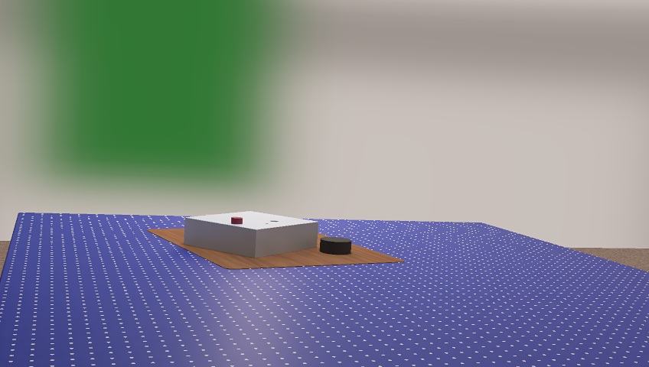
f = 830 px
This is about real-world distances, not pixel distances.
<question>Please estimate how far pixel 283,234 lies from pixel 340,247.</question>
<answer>8.2 cm</answer>
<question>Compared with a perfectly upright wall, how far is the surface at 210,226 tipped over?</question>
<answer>0 degrees</answer>
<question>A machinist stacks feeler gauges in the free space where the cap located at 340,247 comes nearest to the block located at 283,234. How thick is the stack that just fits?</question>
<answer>1.7 cm</answer>
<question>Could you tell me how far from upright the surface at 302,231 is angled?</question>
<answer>0 degrees</answer>
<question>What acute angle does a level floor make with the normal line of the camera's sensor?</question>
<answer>5 degrees</answer>
